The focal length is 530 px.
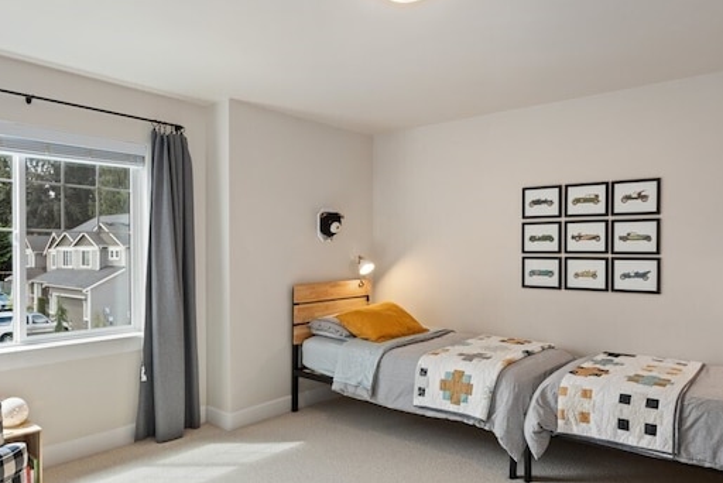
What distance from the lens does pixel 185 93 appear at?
12.3 feet

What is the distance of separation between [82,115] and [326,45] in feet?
5.55

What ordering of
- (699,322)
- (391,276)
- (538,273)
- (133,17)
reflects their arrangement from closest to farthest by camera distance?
1. (133,17)
2. (699,322)
3. (538,273)
4. (391,276)

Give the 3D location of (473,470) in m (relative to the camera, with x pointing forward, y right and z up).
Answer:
(3.08, 0.66, -1.36)

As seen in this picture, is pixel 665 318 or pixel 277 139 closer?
pixel 665 318

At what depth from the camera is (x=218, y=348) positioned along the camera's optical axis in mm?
3910

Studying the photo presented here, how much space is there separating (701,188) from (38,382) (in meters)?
4.31

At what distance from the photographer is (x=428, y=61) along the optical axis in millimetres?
3105

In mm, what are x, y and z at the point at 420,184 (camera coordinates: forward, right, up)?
(4778, 531, 517)

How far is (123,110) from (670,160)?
3674mm

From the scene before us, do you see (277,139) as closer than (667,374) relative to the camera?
No

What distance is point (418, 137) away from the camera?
4785mm

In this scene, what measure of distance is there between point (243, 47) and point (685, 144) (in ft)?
9.35

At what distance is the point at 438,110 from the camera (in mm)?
4221

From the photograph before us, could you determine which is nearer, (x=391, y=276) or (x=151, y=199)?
(x=151, y=199)

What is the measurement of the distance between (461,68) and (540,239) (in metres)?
1.55

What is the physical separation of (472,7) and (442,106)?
167cm

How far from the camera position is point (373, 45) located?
286cm

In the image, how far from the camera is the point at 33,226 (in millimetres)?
3264

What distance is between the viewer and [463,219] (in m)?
4.50

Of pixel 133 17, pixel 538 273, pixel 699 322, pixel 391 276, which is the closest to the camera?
pixel 133 17

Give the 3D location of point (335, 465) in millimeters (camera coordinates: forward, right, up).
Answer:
(3161, -158, -1360)

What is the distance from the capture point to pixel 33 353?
10.2 feet
